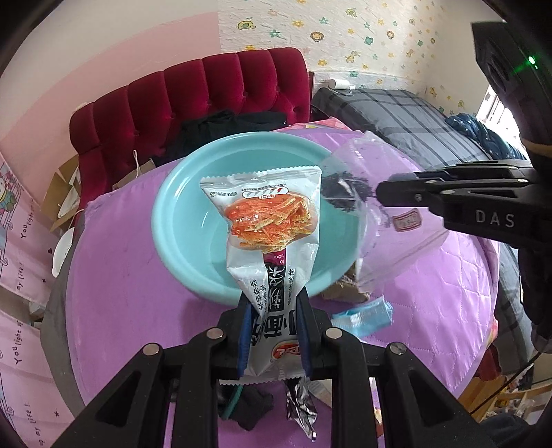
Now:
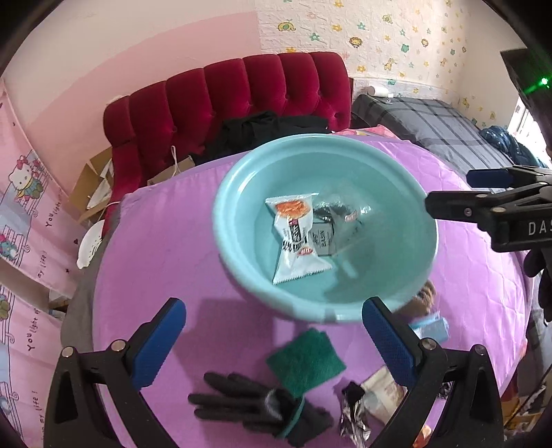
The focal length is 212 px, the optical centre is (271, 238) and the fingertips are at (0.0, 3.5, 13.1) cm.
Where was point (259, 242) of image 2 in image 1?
[205, 240]
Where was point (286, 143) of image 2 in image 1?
[223, 144]
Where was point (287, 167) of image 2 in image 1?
[224, 167]
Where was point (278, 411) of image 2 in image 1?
[221, 393]
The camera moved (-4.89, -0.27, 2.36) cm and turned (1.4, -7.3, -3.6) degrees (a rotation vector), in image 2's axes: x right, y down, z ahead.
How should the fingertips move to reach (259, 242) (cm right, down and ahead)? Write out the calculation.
Match in image 1: (205, 240)
Lens distortion: too large to triangulate
Depth by eye ≈ 29.7 cm
Right of the camera = (x - centre x) * depth / focal length = (259 - 271) * 29.7 / 212 = -1.7 cm
Down from the camera = (y - centre y) * depth / focal length = (242 - 238) * 29.7 / 212 = 0.6 cm
From the fingertips = (right, down, depth) - fingertips = (-1.7, 0.6, 29.7) - (0.0, 3.5, 13.1) = (-1.7, -2.9, 16.6) cm
Would closing now pinch that exact spot? no
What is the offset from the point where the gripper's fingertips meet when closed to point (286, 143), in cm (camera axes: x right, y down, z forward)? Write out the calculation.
Match in image 1: (223, 144)
Lens distortion: too large to triangulate
Depth by eye ≈ 29.7 cm
Right of the camera ≈ 2.1 cm
Down from the camera ≈ -14.3 cm
From the fingertips = (right, down, depth) - fingertips = (2.1, -14.3, 29.7) - (0.0, 3.5, 13.1) = (2.1, -17.8, 16.6) cm
Would closing now pinch that exact spot? no
